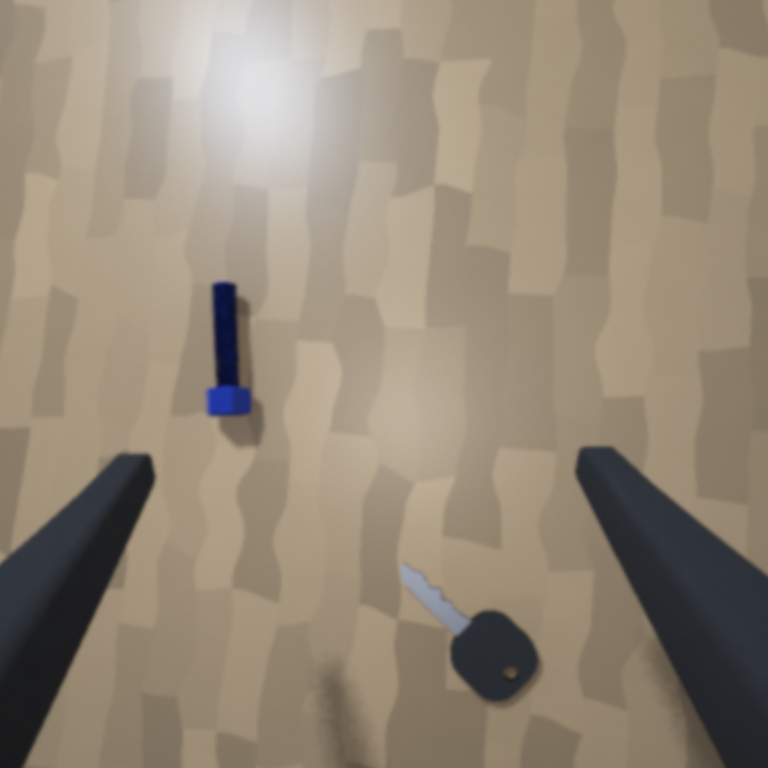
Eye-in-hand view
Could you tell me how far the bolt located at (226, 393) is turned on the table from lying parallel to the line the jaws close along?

88 degrees

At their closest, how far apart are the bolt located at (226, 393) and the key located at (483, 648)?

6.3cm

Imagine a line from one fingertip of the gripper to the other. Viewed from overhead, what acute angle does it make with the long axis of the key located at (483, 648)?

44 degrees

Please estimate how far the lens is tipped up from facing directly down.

7 degrees

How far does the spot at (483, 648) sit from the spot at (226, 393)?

10.2cm

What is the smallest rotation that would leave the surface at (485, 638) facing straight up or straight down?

0 degrees

